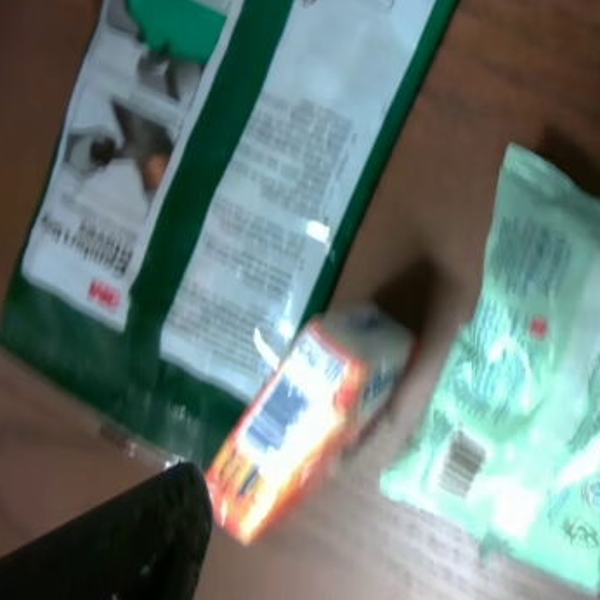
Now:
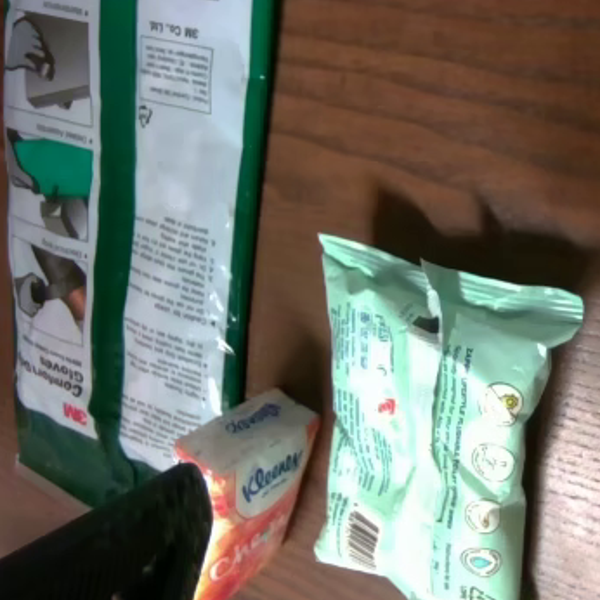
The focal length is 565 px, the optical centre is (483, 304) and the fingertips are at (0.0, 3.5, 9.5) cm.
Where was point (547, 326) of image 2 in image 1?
out of view
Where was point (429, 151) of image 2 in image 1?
out of view
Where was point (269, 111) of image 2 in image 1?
[447, 26]
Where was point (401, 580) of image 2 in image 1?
[494, 509]
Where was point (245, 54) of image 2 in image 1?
out of view
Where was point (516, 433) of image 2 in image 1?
out of view
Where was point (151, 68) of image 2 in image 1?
out of view
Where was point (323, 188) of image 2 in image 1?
[486, 114]
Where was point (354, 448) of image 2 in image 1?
[478, 366]
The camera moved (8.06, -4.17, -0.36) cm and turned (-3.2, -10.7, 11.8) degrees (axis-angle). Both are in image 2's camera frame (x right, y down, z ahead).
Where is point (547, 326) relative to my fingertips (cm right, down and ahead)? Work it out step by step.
Match in image 1: out of view, so can't triangulate
Depth ≈ 15.2 cm
Right of the camera = (x − centre x) × depth ÷ focal length = (547 − 483) × 15.2 ÷ 565 = 1.7 cm
Down from the camera = (y − centre y) × depth ÷ focal length = (326 − 304) × 15.2 ÷ 565 = 0.6 cm
From the fingertips = (right, down, depth) − fingertips = (1.7, 0.6, 15.2) − (0.0, 3.5, 9.5) = (1.7, -2.9, 5.7) cm
Between the fingers? no
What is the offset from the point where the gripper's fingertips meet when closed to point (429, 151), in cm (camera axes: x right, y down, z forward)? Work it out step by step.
Match in image 1: out of view, so can't triangulate
Depth ≈ 18.4 cm
Right of the camera = (x − centre x) × depth ÷ focal length = (429 − 483) × 18.4 ÷ 565 = -1.8 cm
Down from the camera = (y − centre y) × depth ÷ focal length = (151 − 304) × 18.4 ÷ 565 = -5.0 cm
From the fingertips = (right, down, depth) − fingertips = (-1.8, -5.0, 18.4) − (0.0, 3.5, 9.5) = (-1.8, -8.5, 8.9) cm
Between the fingers? no
